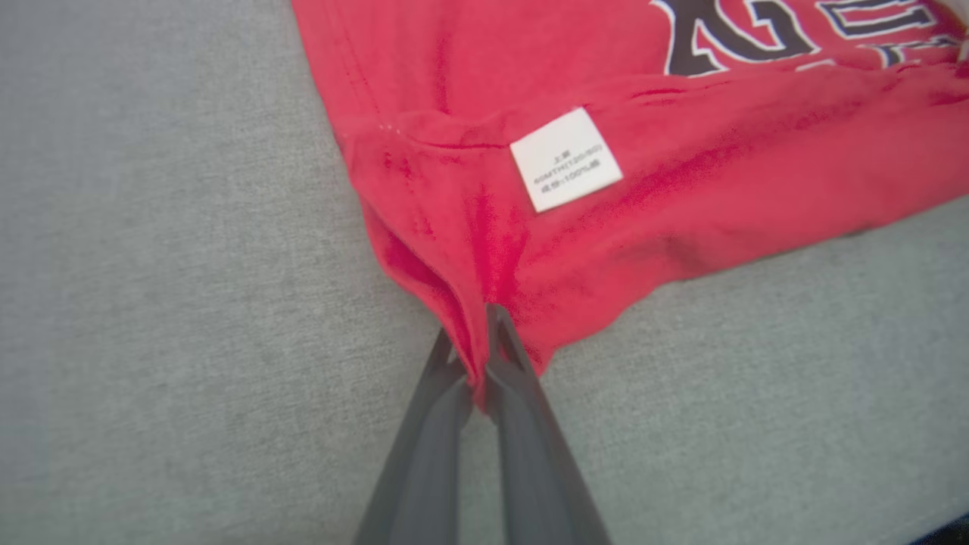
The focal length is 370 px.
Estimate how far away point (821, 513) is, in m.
0.107
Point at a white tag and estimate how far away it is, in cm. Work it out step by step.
Position in the image: (567, 158)
Endpoints: (523, 179), (604, 141)
Span in pixels = √((604 − 523)² + (179 − 141)²) = 89 px
True span ≈ 3.0 cm
Depth = focal length × true span / span in pixels = 370 × 3.0 / 89 = 12.5 cm
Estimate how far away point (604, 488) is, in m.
0.103
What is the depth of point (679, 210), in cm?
11.9
